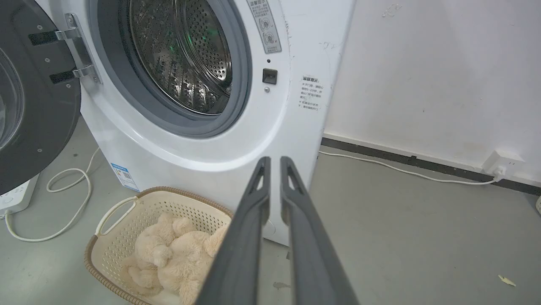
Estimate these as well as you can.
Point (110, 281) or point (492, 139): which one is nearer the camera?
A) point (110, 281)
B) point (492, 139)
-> A
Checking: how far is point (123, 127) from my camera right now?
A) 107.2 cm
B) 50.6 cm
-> B
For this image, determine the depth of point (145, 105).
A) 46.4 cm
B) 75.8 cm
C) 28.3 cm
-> A
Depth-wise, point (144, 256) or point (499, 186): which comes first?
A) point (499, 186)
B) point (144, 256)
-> B
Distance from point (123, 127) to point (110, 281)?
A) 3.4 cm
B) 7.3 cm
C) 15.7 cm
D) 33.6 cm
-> D
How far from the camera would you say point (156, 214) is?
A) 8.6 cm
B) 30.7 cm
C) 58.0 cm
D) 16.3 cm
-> C
